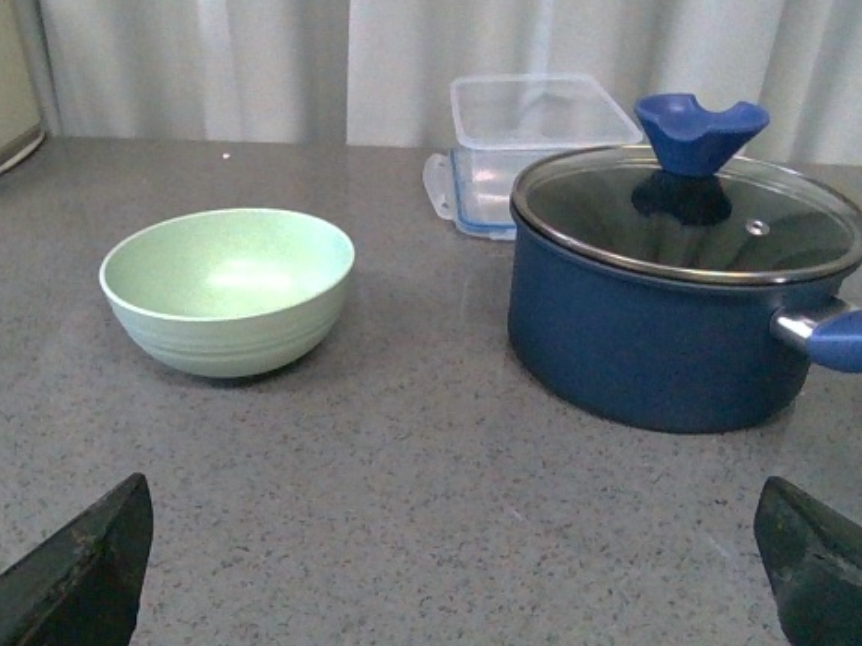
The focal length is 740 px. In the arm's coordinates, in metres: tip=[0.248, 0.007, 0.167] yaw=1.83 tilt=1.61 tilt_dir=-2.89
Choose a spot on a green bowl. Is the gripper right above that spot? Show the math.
Green bowl: pixel (227, 290)
Spot straight below the gripper: below the image
Error right in the image ≈ -0.103 m
Error up in the image ≈ 0.326 m
Image right, in the arm's axes = (cos(yaw), sin(yaw)) = (cos(1.83), sin(1.83)) = (-0.256, 0.967)
Image up, in the arm's axes = (-sin(yaw), cos(yaw)) = (-0.967, -0.256)
Move = error right * image right + error up * image up = -0.103 * (-0.256, 0.967) + 0.326 * (-0.967, -0.256) = (-0.289, -0.183) m
New position = tip + move = (0.248, 0.007) + (-0.289, -0.183) = (-0.041, -0.176) m
Distance to move = sqrt((-0.289)^2 + (-0.183)^2) = 0.342 m
Lined up (within 0.02 m)? 0.342 >= 0.02, so no
